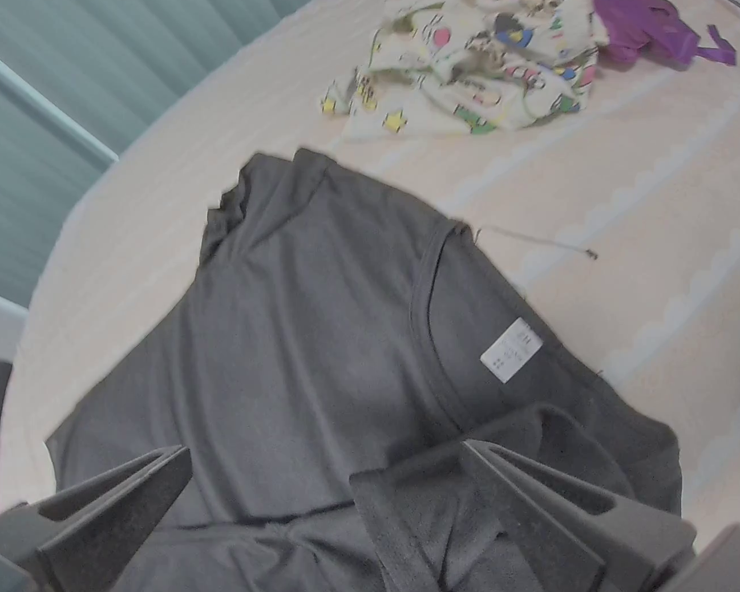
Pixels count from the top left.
Query: Can you see whether pixel (364, 238) or pixel (217, 39) is farther from the camera? Answer in a sentence.
Result: Out of pixel (364, 238) and pixel (217, 39), the one further from the camera is pixel (217, 39).
Query: Tell me the distance from the camera to pixel (68, 450). In m, please. Answer in a sentence.
Result: Relative to the camera, pixel (68, 450) sits at a depth of 0.238 metres.
Query: Measure pixel (68, 450) to pixel (197, 368), straight line. In m, please. Tell me briefly.
Result: The distance separating pixel (68, 450) and pixel (197, 368) is roughly 0.287 metres.
Query: Which sits in front relative to the camera, pixel (197, 368) or pixel (186, 69)? Answer in a sentence.
Result: Checking pixel (197, 368) against pixel (186, 69), the one with less depth is pixel (197, 368).
Query: From where this photo was taken, how far away is pixel (492, 352), in m? Tell me briefly.
Result: From the lens, pixel (492, 352) is about 0.163 metres away.
Query: Estimate, in the real 3D scene, the distance from pixel (217, 39) to pixel (364, 238). In m, please. Tell me briefly.
Result: The Euclidean distance from pixel (217, 39) to pixel (364, 238) measures 1.438 metres.
Query: Not the pixel distance, the real one: how far is pixel (186, 69) from pixel (108, 94), in m? Answer in a sentence.
Result: The segment joining pixel (186, 69) and pixel (108, 94) has a length of 0.387 metres.
